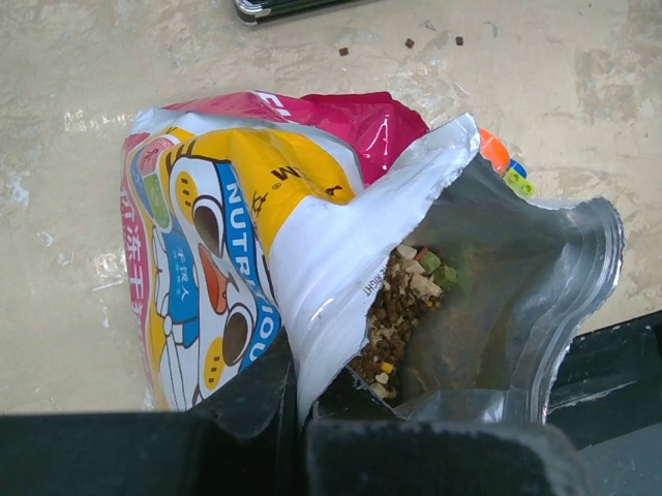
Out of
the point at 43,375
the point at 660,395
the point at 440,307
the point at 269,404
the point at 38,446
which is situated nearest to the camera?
the point at 38,446

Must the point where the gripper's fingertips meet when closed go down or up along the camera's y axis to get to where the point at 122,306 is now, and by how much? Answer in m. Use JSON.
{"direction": "down", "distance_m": 0.026}

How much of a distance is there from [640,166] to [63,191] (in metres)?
0.585

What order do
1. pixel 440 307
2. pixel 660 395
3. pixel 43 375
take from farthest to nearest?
pixel 660 395 > pixel 43 375 > pixel 440 307

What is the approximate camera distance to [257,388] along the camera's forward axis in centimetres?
8.7

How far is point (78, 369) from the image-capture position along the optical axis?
1.249 feet

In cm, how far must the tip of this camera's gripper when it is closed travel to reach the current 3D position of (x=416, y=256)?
12.6

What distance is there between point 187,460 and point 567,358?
0.512 metres

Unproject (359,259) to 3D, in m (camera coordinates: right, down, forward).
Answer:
(0.007, 0.003, 0.107)

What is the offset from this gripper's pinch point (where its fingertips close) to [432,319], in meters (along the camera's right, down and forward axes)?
(0.067, 0.017, 0.113)

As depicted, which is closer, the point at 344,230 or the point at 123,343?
the point at 344,230

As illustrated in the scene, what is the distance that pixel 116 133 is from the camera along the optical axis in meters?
0.392

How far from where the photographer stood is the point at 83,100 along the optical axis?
38.9 centimetres

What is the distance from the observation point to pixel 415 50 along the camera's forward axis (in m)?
0.444

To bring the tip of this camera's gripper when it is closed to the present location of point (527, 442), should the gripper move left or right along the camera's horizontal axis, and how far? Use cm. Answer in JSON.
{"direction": "right", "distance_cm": 2.2}

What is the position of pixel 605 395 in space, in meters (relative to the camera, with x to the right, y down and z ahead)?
(0.290, 0.156, 0.462)

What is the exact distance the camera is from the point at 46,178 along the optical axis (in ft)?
1.249

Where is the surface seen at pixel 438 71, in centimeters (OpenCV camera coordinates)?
(10.8, -17.8, 44.8)

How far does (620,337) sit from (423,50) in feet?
1.208

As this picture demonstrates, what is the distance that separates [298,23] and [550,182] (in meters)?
0.304

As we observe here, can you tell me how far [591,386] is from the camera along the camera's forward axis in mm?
462

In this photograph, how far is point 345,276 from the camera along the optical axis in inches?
4.15

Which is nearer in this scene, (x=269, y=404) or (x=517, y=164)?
(x=269, y=404)

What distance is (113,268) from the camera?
388 millimetres

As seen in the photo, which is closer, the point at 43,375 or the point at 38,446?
the point at 38,446

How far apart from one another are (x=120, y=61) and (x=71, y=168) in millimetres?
105

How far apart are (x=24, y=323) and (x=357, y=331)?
38.5cm
